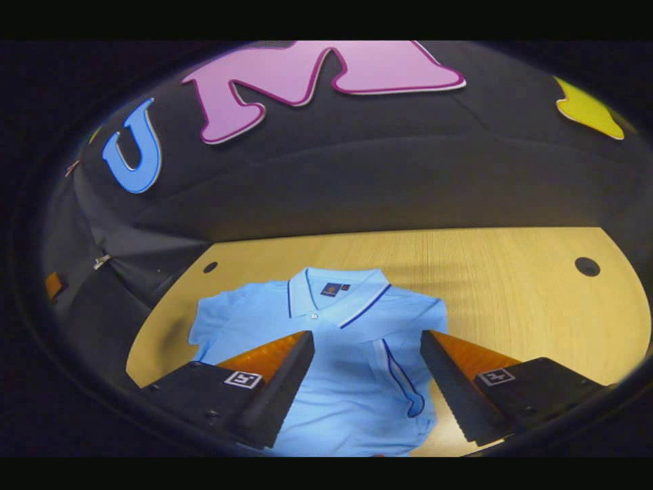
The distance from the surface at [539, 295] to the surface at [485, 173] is 23 centimeters.
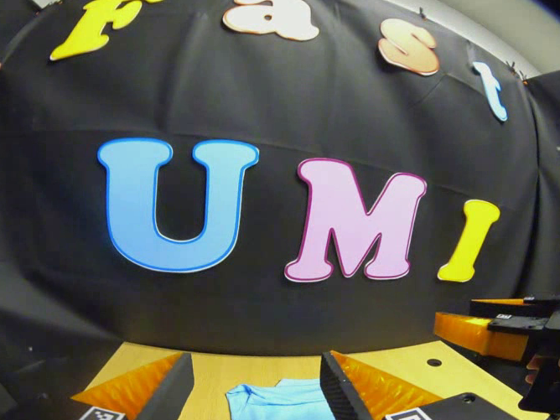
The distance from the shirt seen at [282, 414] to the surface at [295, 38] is 98 centimeters.
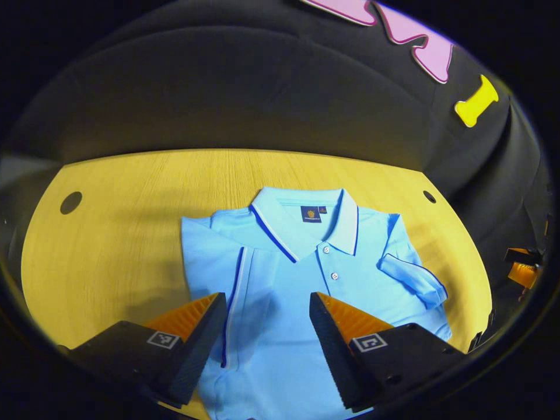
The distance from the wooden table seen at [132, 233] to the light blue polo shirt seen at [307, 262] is 22 centimeters.
